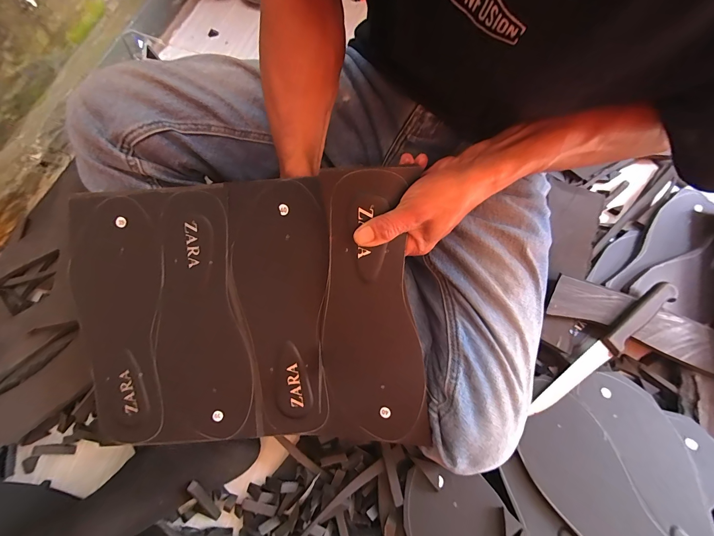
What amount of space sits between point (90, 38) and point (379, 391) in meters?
0.737

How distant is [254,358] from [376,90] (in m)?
0.337

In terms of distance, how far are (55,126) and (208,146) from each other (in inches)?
13.97

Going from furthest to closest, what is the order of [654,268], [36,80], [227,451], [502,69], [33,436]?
[36,80] → [654,268] → [33,436] → [227,451] → [502,69]

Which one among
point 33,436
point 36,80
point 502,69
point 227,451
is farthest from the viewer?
point 36,80

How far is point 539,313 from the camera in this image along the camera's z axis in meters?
0.324

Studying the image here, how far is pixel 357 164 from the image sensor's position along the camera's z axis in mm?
382

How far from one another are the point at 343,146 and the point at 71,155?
46.8cm

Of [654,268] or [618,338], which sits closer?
[618,338]

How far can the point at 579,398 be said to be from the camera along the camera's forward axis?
0.361m

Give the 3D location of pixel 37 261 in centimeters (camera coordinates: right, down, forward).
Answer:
(-44.1, -0.9, 41.7)

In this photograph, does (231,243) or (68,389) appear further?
(68,389)

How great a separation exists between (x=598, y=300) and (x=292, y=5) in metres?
0.476

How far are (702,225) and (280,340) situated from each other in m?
0.634

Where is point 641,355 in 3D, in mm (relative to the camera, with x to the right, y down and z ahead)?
(402, 123, 426)

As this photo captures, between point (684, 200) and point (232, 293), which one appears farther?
point (684, 200)

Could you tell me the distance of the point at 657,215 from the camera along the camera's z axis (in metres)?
0.461

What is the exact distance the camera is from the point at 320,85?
0.285 m

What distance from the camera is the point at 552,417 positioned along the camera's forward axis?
35.4cm

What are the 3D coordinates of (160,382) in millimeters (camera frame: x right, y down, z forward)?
(-204, 119, 313)

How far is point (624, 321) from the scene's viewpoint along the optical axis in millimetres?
381

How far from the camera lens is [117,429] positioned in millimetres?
312

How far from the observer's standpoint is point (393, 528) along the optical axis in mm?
309
